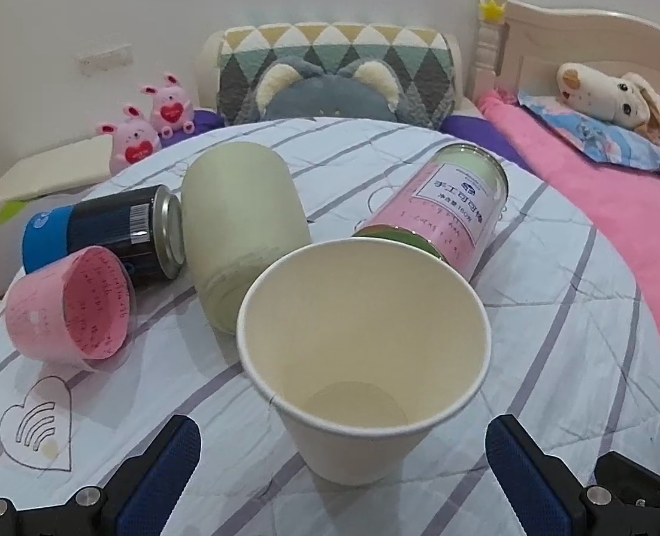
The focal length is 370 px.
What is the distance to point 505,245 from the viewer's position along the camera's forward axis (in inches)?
10.24

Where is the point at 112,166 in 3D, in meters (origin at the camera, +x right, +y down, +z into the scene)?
(-0.423, -0.210, 0.615)

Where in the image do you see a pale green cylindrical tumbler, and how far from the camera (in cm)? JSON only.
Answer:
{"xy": [241, 233], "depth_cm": 17.6}

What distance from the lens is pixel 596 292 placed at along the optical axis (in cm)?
22.3

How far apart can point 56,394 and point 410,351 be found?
0.199 m

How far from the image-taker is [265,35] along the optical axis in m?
0.906

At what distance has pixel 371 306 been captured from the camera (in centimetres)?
13.9

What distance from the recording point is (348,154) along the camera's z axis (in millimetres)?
369

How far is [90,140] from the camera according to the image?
3.850 feet

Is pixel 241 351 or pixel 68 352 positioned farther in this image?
pixel 68 352

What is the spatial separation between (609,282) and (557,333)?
0.301ft

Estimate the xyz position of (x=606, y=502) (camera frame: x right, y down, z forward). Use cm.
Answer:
(6.2, 5.0, 5.2)

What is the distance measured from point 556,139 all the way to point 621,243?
0.446 m

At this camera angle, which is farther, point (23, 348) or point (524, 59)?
point (524, 59)

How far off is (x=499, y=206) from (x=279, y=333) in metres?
0.181

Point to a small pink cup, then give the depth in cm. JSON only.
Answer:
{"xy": [70, 308], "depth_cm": 15.9}

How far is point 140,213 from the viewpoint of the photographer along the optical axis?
19.9cm

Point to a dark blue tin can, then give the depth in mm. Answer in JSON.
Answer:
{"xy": [109, 233], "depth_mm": 194}

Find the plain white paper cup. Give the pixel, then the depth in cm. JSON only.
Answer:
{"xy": [364, 359], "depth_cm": 15.7}

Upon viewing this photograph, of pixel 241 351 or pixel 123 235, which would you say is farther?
pixel 123 235

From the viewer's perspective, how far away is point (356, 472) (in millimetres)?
120
